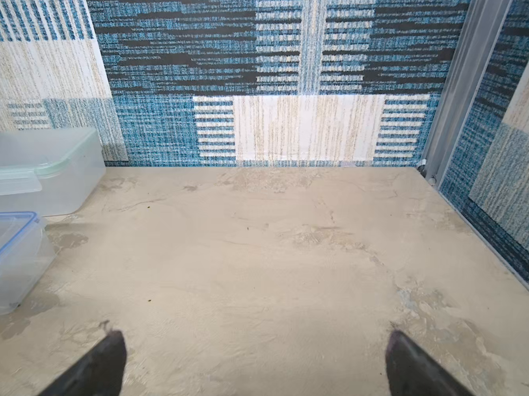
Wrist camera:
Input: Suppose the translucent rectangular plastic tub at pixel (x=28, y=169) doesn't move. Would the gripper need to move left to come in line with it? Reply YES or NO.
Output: YES
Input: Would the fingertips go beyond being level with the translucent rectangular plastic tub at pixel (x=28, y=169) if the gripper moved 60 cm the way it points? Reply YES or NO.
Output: YES
